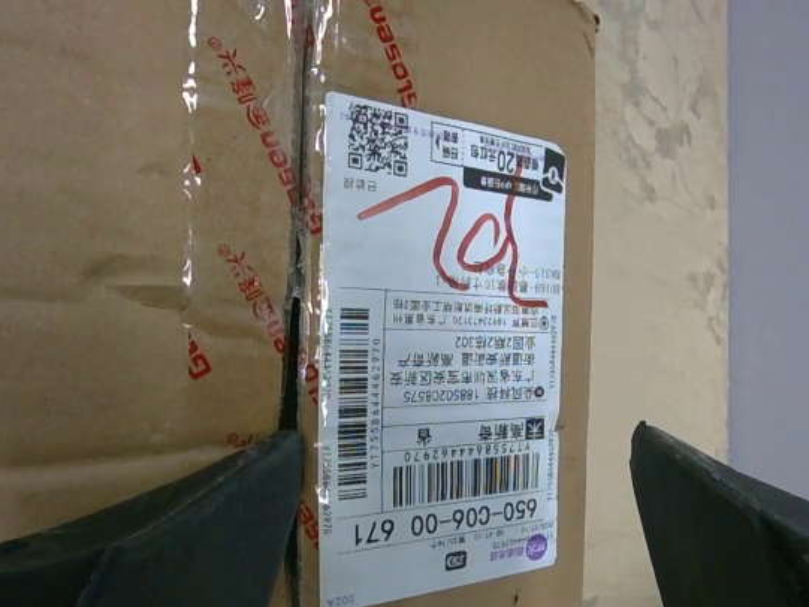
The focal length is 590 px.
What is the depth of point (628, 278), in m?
0.46
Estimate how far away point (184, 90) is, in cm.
11.9
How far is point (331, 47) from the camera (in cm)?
13.5
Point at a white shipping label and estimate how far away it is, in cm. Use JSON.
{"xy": [443, 250], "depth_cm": 15.5}
